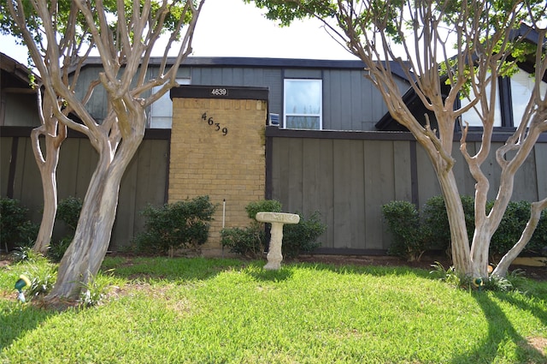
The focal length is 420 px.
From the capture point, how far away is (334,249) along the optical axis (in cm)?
793

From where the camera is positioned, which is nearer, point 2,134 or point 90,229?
point 90,229

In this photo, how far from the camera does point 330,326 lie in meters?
3.85

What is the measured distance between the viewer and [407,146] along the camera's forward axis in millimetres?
8320

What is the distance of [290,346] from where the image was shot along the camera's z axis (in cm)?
341

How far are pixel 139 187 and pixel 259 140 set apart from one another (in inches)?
98.7

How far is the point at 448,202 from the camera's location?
5.78 metres

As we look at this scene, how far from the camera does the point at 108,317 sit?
380 centimetres

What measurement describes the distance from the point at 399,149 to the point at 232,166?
10.9 feet

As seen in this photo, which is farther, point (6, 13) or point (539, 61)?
point (6, 13)

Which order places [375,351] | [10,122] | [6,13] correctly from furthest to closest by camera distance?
1. [10,122]
2. [6,13]
3. [375,351]

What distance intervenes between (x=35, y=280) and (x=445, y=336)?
4078mm

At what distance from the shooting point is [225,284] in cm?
495

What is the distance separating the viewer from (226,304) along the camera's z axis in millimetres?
4305

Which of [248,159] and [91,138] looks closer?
[91,138]

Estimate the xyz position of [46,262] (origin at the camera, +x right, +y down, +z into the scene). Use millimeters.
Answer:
(-3241, 1148, 5996)

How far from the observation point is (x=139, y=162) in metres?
8.25

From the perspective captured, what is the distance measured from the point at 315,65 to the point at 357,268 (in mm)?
8640

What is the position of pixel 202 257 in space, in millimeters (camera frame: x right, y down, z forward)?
(-1191, 1256, 7008)

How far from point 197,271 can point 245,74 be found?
9.14m

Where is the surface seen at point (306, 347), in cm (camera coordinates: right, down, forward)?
(27, 135, 343)

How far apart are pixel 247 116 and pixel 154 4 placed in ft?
8.43

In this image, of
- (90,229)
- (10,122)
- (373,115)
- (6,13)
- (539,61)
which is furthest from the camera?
(373,115)
